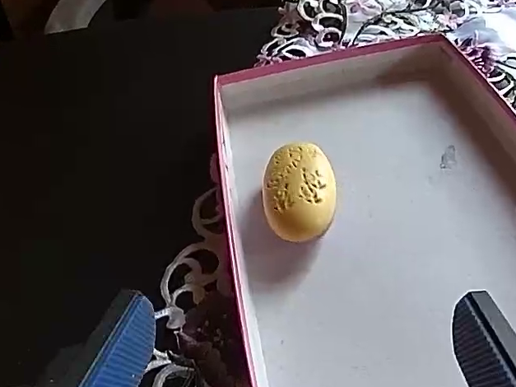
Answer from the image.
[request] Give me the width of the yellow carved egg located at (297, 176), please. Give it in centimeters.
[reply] 4.2 centimeters.
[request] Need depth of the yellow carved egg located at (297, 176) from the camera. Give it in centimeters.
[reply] 29.4 centimeters.
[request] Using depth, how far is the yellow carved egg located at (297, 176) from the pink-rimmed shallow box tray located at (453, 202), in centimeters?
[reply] 9.7 centimeters.
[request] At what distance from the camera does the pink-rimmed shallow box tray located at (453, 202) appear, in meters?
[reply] 0.301 meters.
